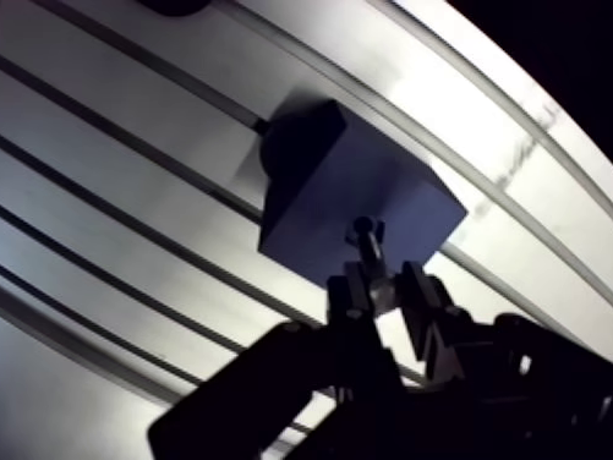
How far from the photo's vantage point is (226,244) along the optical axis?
0.302m

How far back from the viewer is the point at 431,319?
0.140m

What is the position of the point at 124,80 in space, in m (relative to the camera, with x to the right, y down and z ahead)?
(-0.108, -0.089, 0.254)

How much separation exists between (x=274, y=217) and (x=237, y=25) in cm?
11.2

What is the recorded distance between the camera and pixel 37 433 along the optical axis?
0.375m

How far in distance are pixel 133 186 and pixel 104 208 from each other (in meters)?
0.030

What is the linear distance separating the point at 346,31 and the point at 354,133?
8.2 centimetres

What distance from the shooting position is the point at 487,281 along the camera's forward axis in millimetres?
325

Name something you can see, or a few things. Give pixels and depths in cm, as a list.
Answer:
- dark blue square block (322, 184): 21.0 cm

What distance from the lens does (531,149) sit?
27.7cm

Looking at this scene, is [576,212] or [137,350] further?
[137,350]

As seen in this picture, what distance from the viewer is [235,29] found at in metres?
0.244

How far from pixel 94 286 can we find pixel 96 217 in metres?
0.056

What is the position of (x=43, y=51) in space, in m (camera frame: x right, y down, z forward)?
(-0.162, -0.110, 0.242)

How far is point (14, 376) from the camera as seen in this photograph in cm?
33.9

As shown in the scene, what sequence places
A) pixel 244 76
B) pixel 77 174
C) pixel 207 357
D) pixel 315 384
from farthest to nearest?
pixel 207 357 → pixel 77 174 → pixel 244 76 → pixel 315 384

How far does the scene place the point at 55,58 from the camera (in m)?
0.244

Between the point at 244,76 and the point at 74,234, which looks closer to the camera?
the point at 244,76
